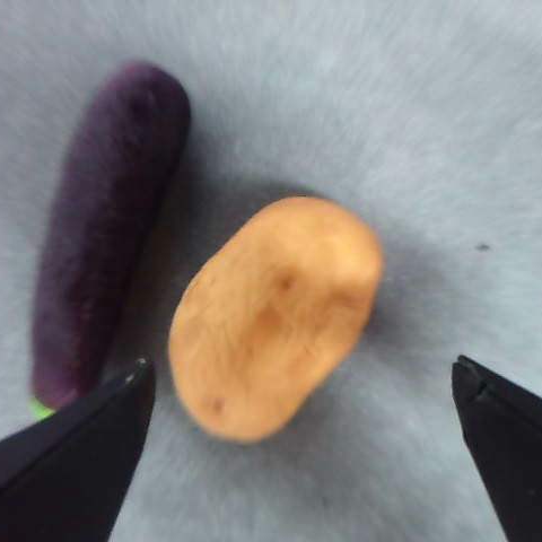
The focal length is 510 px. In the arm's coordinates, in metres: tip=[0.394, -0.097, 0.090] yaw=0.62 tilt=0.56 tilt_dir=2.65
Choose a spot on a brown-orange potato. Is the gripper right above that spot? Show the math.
Brown-orange potato: at (273, 316)
Spot straight below the gripper: (360, 363)
Error right in the picture ~ -0.018 m
Error up in the picture ~ 0.018 m
Picture right, in the arm's axes = (cos(yaw), sin(yaw)) = (cos(0.62), sin(0.62)) = (0.814, 0.581)
Picture up, in the arm's axes = (-sin(yaw), cos(yaw)) = (-0.581, 0.814)
Move = error right * picture right + error up * picture up = -0.018 * (0.814, 0.581) + 0.018 * (-0.581, 0.814) = (-0.025, 0.004) m
New position = tip + move = (0.394, -0.097) + (-0.025, 0.004) = (0.369, -0.093) m
Distance to move = sqrt((-0.025)**2 + 0.004**2) = 0.025 m
Lined up (within 0.02 m)? 0.025 >= 0.02, so no
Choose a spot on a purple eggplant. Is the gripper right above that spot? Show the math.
Purple eggplant: at (106, 225)
Spot straight below the gripper: (360, 363)
Error right in the picture ~ -0.096 m
Error up in the picture ~ 0.057 m
Picture right, in the arm's axes = (cos(yaw), sin(yaw)) = (cos(0.62), sin(0.62)) = (0.814, 0.581)
Picture up, in the arm's axes = (-sin(yaw), cos(yaw)) = (-0.581, 0.814)
Move = error right * picture right + error up * picture up = -0.096 * (0.814, 0.581) + 0.057 * (-0.581, 0.814) = (-0.111, -0.009) m
New position = tip + move = (0.394, -0.097) + (-0.111, -0.009) = (0.283, -0.106) m
Distance to move = sqrt((-0.111)**2 + (-0.009)**2) = 0.111 m
Lined up (within 0.02 m)? 0.111 >= 0.02, so no
